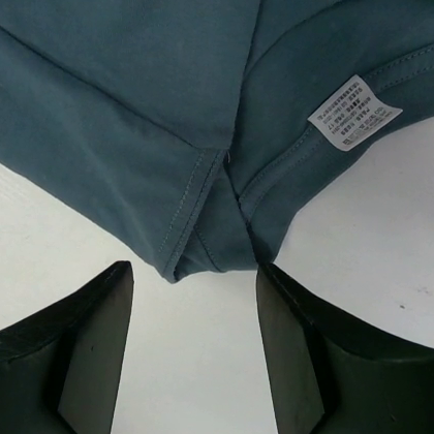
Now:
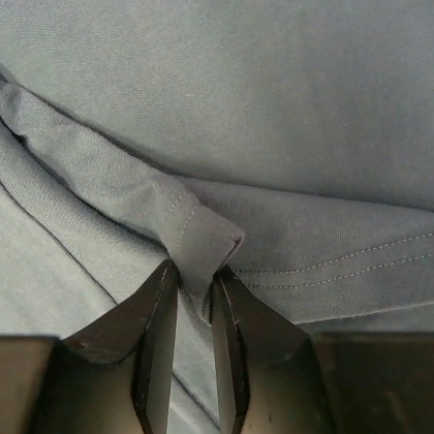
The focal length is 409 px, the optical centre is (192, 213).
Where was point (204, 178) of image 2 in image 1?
out of view
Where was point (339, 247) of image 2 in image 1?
out of view
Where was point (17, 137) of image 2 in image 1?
out of view
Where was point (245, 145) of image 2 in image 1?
out of view
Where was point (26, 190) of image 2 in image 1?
out of view
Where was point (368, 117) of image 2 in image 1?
out of view
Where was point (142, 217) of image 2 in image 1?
out of view
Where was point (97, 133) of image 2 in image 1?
out of view
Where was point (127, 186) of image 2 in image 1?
out of view
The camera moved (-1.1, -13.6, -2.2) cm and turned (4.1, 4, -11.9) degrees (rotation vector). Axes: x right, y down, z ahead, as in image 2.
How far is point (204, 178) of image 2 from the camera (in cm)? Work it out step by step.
Match in image 1: out of view, so can't triangulate
Depth by eye ≈ 13.6 cm
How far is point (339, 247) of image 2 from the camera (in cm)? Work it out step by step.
Match in image 1: out of view, so can't triangulate
Depth by eye ≈ 13.8 cm
